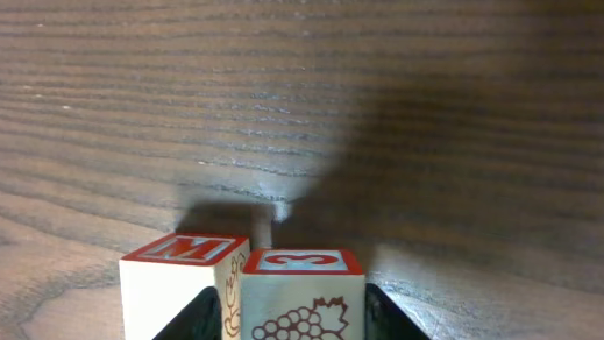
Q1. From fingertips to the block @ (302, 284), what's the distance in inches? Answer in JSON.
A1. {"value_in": 0.6}

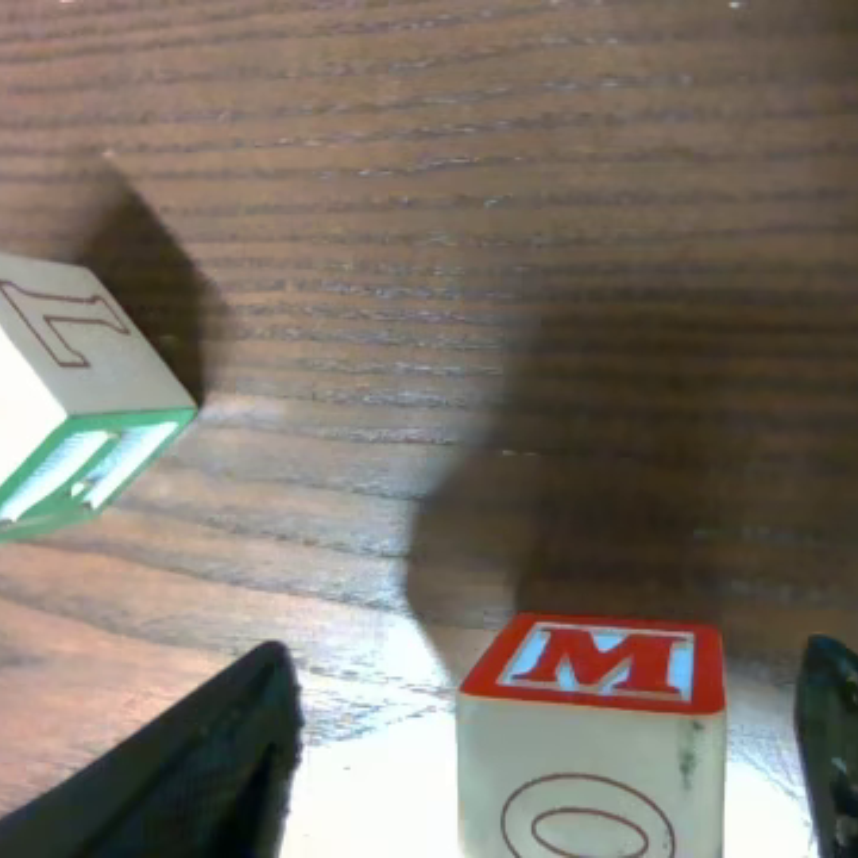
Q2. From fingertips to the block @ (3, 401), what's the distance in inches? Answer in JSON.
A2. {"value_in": 3.0}

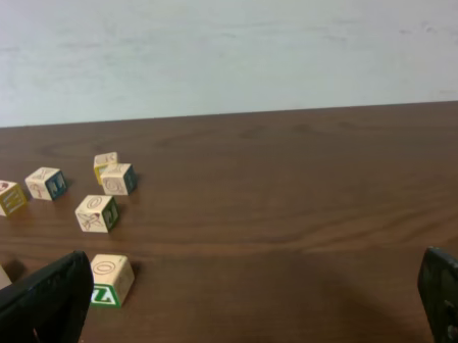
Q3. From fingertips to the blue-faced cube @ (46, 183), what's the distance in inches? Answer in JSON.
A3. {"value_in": 15.3}

